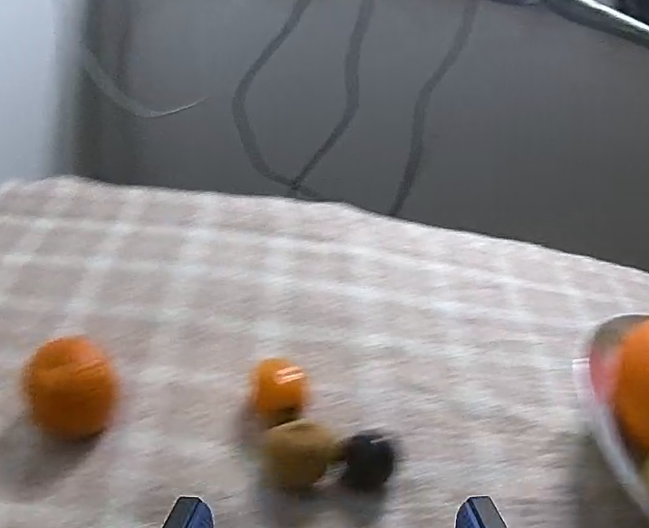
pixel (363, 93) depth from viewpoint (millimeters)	599
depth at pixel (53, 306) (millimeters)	256
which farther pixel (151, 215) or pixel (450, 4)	pixel (450, 4)
